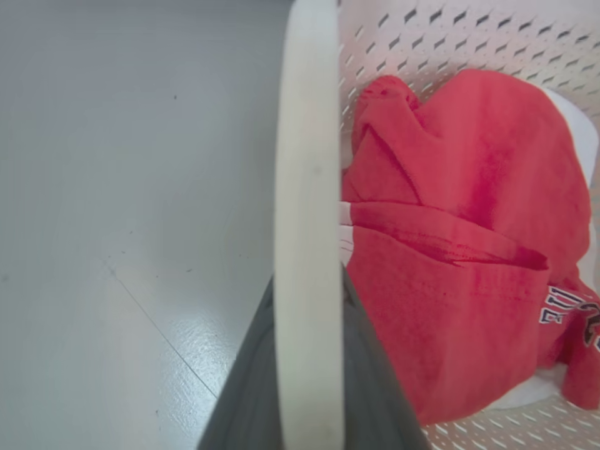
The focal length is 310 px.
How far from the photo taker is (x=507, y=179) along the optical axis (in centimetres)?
15.9

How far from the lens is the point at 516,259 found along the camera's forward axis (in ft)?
0.531

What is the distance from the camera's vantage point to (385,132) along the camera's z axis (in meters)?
0.152

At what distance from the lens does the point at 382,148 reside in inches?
6.19

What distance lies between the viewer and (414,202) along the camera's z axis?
15.3 cm

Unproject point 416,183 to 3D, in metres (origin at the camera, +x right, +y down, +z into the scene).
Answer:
(0.059, -0.021, 0.150)

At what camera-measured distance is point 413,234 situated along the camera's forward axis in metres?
0.146

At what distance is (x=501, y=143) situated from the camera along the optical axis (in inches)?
6.32

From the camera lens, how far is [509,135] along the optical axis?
6.22 inches

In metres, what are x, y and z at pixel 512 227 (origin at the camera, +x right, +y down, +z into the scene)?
(0.117, 0.002, 0.161)

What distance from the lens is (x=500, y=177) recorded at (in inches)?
6.35

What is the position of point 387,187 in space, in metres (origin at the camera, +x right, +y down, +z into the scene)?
(0.046, -0.020, 0.157)
